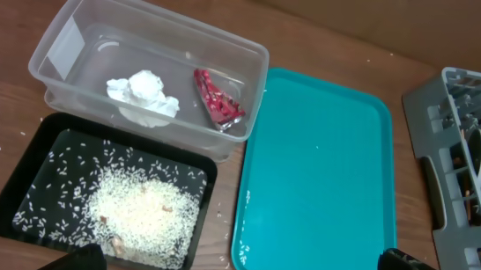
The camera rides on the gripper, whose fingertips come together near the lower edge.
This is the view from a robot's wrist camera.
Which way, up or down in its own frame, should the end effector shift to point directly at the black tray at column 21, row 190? Down
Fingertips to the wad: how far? 426 mm
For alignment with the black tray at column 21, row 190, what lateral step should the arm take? Left: 311 mm
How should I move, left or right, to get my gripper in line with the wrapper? Left
